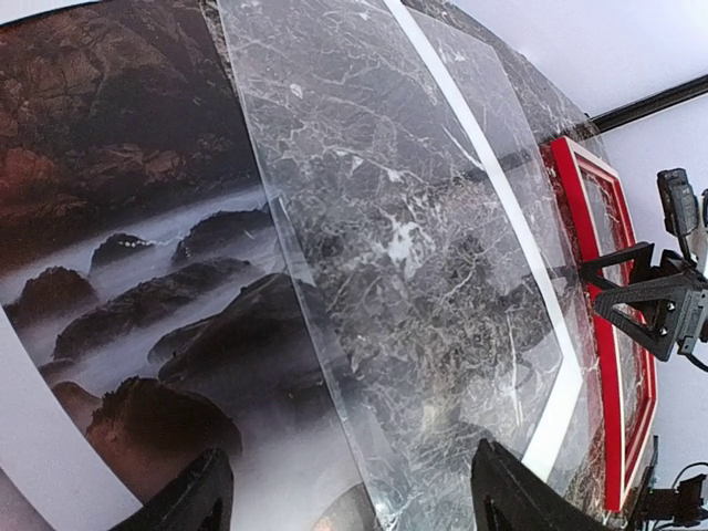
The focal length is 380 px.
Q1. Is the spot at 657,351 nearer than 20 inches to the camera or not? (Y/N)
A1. Y.

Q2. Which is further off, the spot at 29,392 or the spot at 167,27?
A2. The spot at 167,27, by depth.

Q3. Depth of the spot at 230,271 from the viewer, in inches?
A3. 4.5 inches.

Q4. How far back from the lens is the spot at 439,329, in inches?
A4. Looks like 6.9 inches.

